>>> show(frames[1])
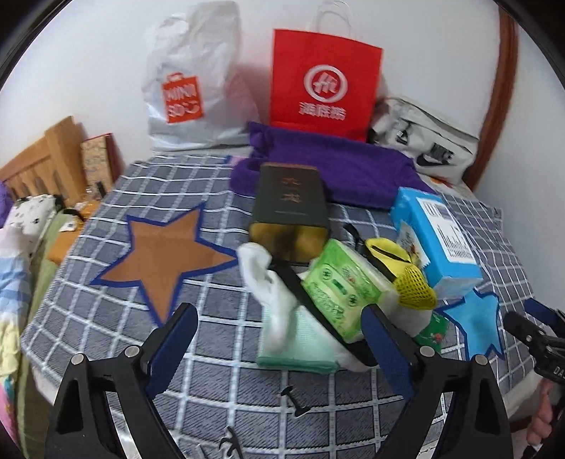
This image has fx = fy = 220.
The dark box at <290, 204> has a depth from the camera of 221 millimetres.
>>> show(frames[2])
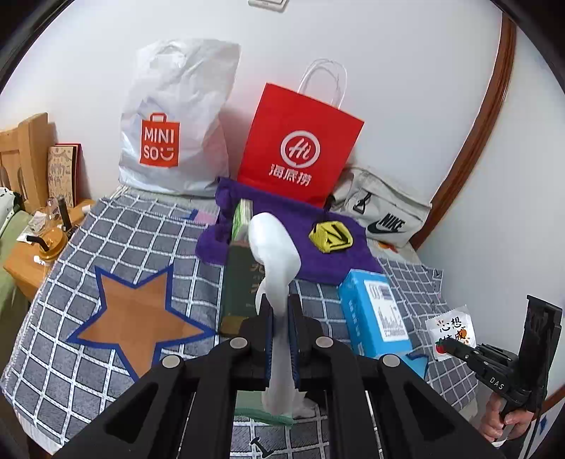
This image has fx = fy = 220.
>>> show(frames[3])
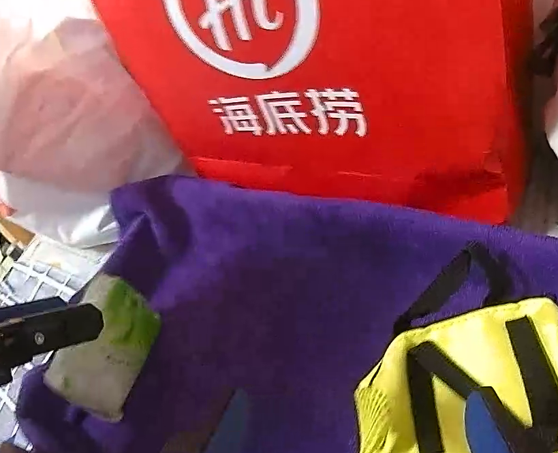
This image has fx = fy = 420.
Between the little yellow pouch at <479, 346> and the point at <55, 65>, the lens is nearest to the little yellow pouch at <479, 346>.
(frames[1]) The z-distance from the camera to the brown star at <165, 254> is 236 millimetres.
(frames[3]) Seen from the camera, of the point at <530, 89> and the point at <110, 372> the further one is the point at <110, 372>.
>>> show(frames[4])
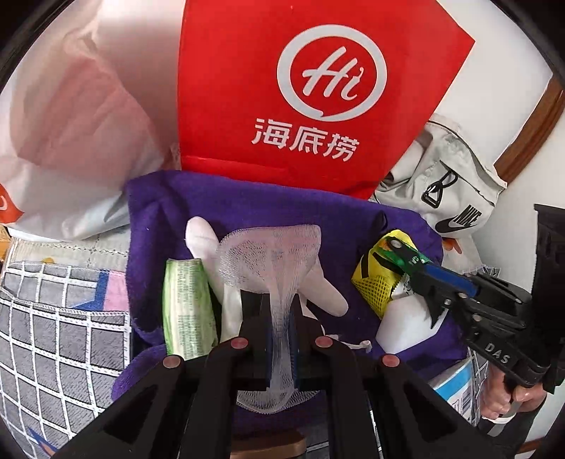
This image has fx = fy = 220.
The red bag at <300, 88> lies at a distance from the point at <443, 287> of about 186 millimetres.
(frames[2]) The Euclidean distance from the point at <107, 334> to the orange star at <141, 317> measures 55 millimetres.
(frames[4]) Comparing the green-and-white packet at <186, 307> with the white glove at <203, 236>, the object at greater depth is the white glove.
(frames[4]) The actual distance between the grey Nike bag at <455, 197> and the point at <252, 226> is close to 294 millimetres.
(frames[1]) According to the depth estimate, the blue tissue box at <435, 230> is 228 millimetres from the camera.
